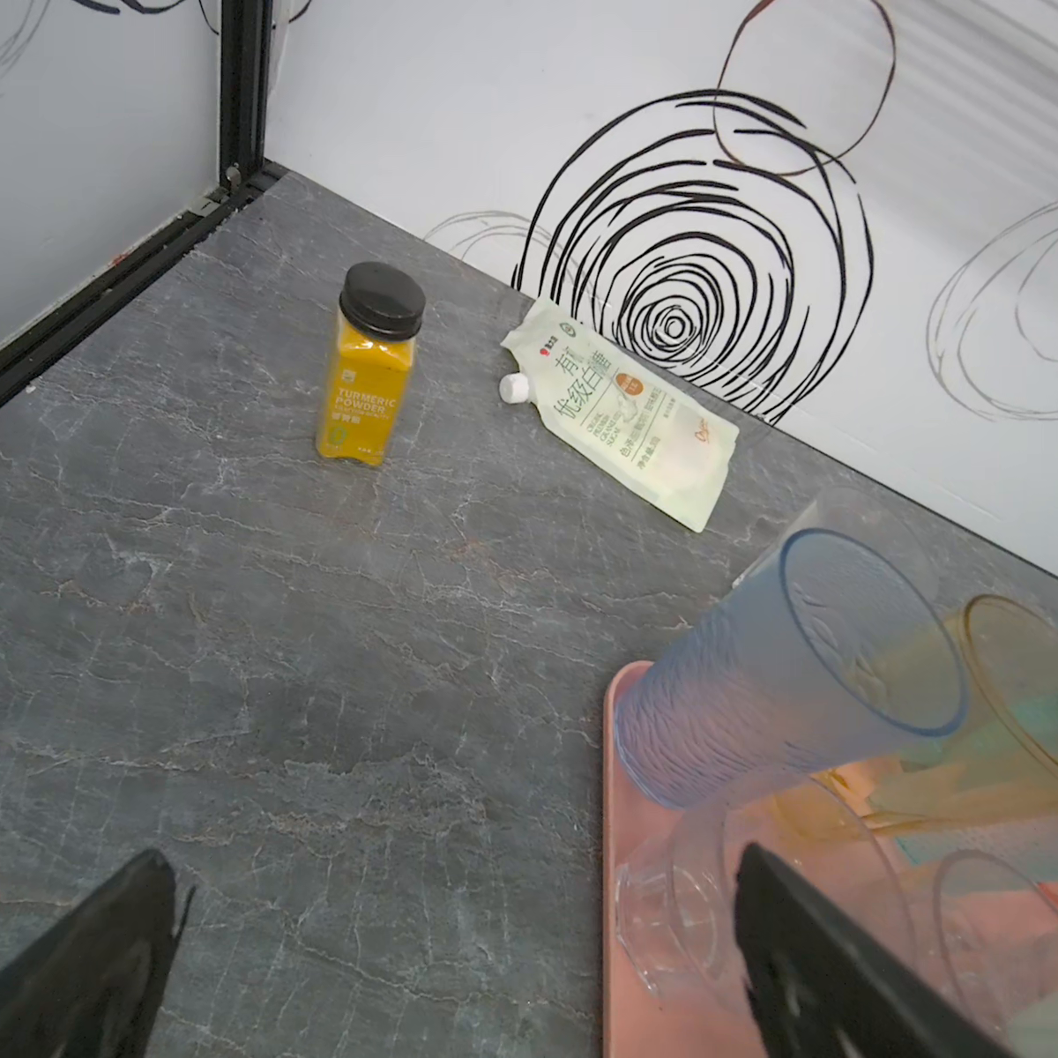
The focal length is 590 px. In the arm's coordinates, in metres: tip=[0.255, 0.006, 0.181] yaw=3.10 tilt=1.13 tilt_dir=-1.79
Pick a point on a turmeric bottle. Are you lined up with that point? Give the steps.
Turmeric bottle: pixel (383, 302)
Where the gripper would land if lowered straight down: (295, 953)
Error right in the picture ~ -0.008 m (measured in the arm's xy plane; from this camera angle, the point appears right of the landing spot)
Error up in the picture ~ 0.249 m
Picture right, in the arm's axes = (cos(yaw), sin(yaw)) = (cos(3.10), sin(3.10)) = (-0.999, 0.042)
Picture up, in the arm's axes = (-sin(yaw), cos(yaw)) = (-0.042, -0.999)
Move = error right * picture right + error up * picture up = -0.008 * (-0.999, 0.042) + 0.249 * (-0.042, -0.999) = (-0.002, -0.249) m
Target = tip + move = (0.255, 0.006) + (-0.002, -0.249) = (0.253, -0.243) m
Length of the move = sqrt((-0.002)**2 + (-0.249)**2) = 0.249 m
Lined up (within 0.02 m)? 0.249 >= 0.02, so no
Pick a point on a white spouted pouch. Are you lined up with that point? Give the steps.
White spouted pouch: pixel (613, 406)
Where the gripper would land if lowered straight down: (295, 953)
Error right in the picture ~ 0.199 m
Error up in the picture ~ 0.348 m
Picture right, in the arm's axes = (cos(yaw), sin(yaw)) = (cos(3.10), sin(3.10)) = (-0.999, 0.042)
Picture up, in the arm's axes = (-sin(yaw), cos(yaw)) = (-0.042, -0.999)
Move = error right * picture right + error up * picture up = 0.199 * (-0.999, 0.042) + 0.348 * (-0.042, -0.999) = (-0.213, -0.339) m
Target = tip + move = (0.255, 0.006) + (-0.213, -0.339) = (0.042, -0.333) m
Length of the move = sqrt((-0.213)**2 + (-0.339)**2) = 0.400 m
Lined up (within 0.02 m)? 0.400 >= 0.02, so no
